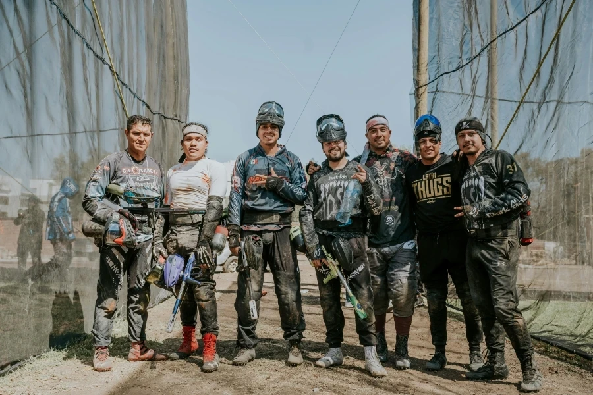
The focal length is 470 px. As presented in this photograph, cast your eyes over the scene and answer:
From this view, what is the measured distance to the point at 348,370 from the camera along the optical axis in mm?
4117

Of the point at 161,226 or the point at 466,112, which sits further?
the point at 466,112

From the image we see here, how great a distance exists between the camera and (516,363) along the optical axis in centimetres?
445

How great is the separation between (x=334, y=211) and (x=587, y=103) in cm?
265

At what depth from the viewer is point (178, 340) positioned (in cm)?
527

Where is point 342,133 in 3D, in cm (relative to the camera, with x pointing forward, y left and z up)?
(437, -42, 59)

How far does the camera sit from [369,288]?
4.20m

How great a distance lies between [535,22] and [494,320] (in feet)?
11.3

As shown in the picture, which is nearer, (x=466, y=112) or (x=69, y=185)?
(x=69, y=185)

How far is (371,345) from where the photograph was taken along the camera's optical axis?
4.08 m

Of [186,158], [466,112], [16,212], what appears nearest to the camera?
[16,212]

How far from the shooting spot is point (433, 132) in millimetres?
4273

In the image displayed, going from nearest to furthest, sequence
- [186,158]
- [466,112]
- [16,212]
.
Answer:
[16,212] < [186,158] < [466,112]

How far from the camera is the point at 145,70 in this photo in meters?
7.16

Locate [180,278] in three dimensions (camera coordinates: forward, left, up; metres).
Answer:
(4.25, 1.04, -0.73)

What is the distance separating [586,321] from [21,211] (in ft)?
17.0

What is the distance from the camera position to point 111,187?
421 centimetres

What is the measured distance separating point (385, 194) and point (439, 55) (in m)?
4.45

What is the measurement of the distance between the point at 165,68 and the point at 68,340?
5.03 meters

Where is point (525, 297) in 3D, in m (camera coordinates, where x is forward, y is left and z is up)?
(5.51, -2.66, -1.17)

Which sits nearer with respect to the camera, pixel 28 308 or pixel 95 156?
pixel 28 308

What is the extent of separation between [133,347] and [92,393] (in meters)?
0.87

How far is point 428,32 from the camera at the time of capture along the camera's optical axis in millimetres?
8266
